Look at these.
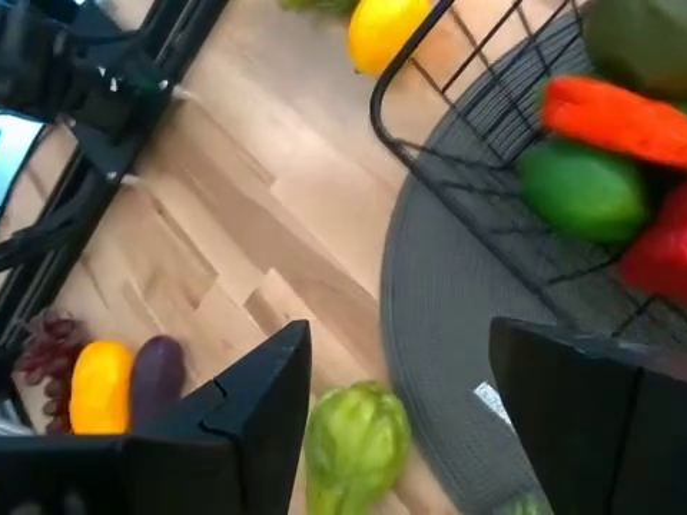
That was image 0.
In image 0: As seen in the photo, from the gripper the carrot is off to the right.
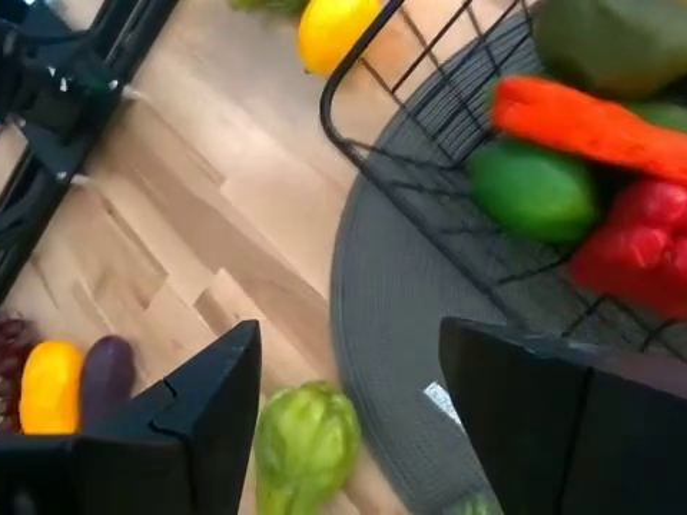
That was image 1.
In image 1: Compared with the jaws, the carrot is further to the right in the image.
